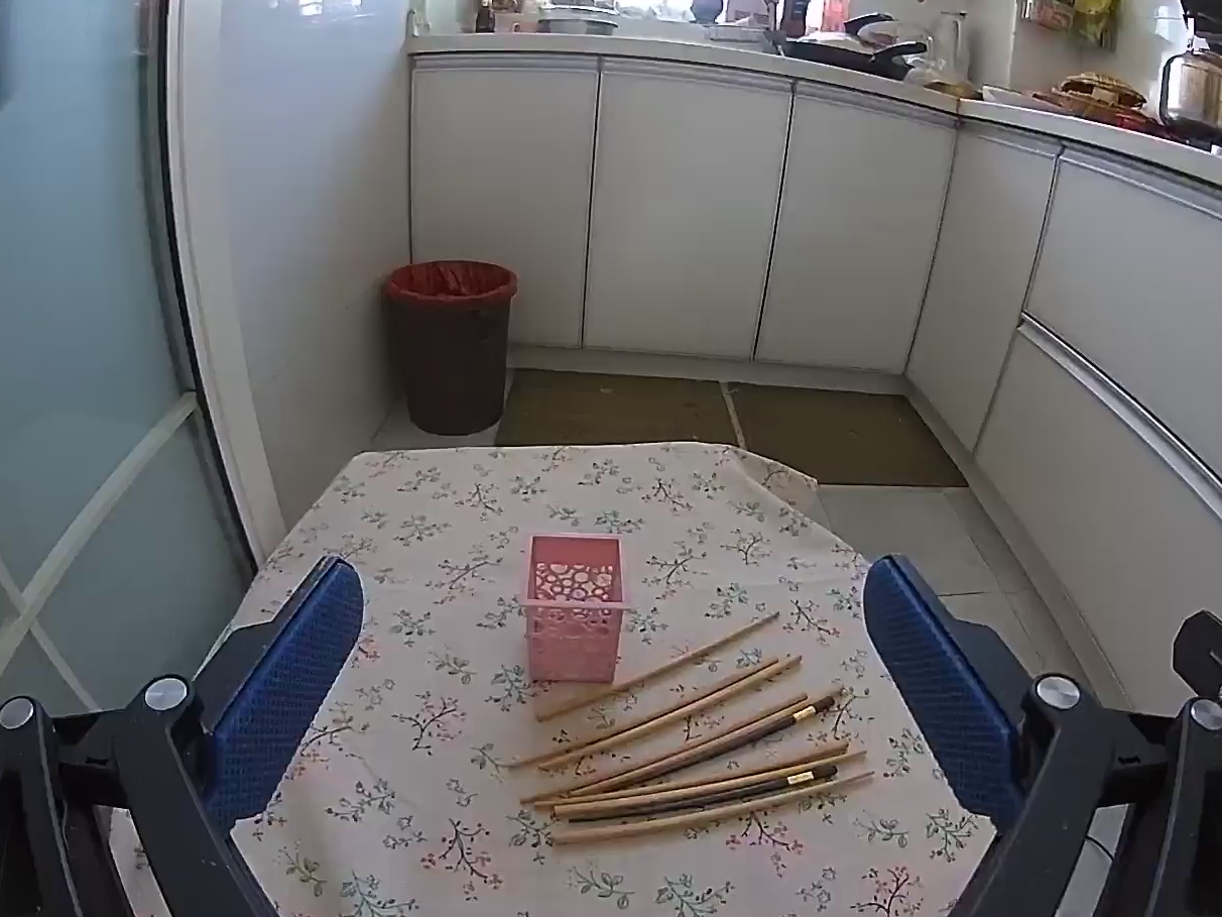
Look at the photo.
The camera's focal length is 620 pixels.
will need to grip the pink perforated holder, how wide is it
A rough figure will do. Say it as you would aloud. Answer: seven centimetres
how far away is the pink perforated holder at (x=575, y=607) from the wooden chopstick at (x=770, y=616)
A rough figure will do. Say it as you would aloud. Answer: twenty-one centimetres
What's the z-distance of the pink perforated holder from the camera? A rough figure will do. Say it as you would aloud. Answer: forty-one centimetres
